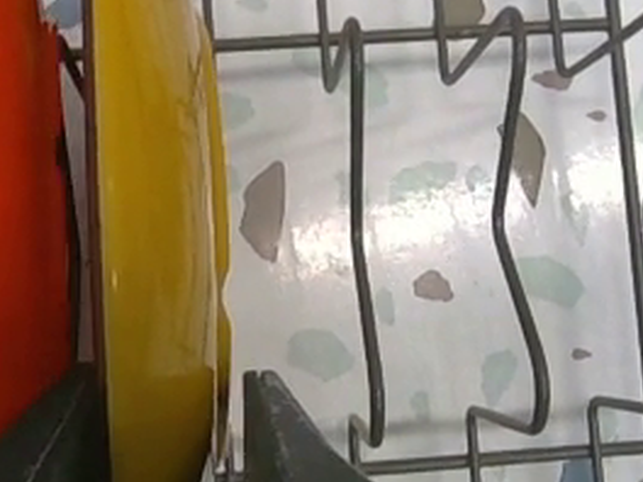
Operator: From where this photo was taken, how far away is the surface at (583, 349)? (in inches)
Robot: approx. 10.5in
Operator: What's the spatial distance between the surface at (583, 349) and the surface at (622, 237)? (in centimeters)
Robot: approx. 3.3cm
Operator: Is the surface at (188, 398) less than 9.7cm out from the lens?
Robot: no
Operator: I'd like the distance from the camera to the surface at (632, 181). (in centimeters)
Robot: approx. 27.3cm
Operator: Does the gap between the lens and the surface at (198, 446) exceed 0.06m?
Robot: yes
